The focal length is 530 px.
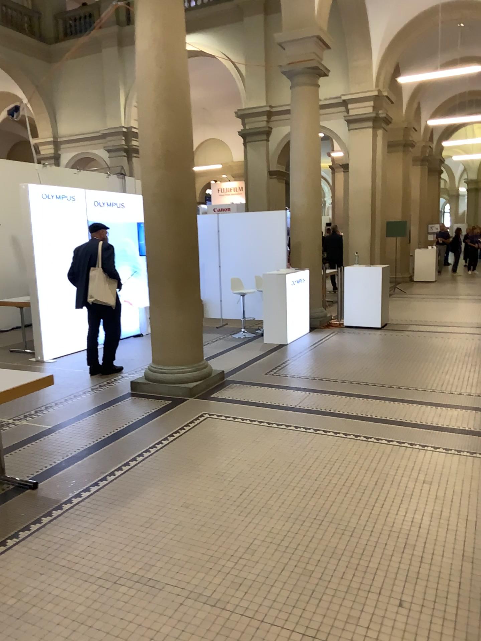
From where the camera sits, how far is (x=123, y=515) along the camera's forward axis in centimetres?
297

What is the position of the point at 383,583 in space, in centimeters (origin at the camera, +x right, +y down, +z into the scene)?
(62, 117, 234)

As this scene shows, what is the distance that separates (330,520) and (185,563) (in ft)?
2.69

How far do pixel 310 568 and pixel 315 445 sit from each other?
1.46 m

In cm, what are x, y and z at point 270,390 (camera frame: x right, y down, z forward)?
(27, 68, 499)

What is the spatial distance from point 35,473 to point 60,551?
101cm

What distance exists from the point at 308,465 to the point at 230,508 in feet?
2.43

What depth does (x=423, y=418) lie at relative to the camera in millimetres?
4266

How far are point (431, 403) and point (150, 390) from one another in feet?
8.20

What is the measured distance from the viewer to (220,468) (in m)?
3.55

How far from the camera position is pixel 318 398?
477 cm

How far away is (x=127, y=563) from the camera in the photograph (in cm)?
254

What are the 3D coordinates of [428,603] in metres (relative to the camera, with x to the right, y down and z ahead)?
(0.78, 1.18, 2.21)

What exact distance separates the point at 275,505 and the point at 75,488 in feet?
4.15

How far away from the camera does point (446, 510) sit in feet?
9.61

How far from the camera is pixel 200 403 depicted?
482 cm

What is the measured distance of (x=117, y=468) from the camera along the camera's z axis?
3.59 meters

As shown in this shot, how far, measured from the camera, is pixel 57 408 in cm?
485
